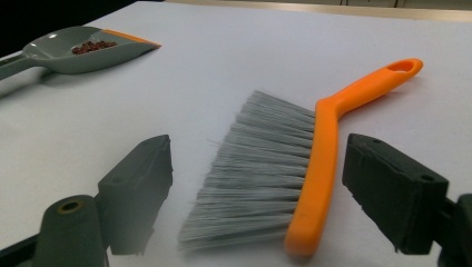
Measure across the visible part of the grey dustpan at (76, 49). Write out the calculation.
Real size ~ 18.7 cm
Edges: (18, 54), (157, 44)
Size in the image = sqrt((157 - 18)**2 + (54 - 44)**2) = 139 px
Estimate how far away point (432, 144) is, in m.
0.164
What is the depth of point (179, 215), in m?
0.154
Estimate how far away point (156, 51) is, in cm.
35.2
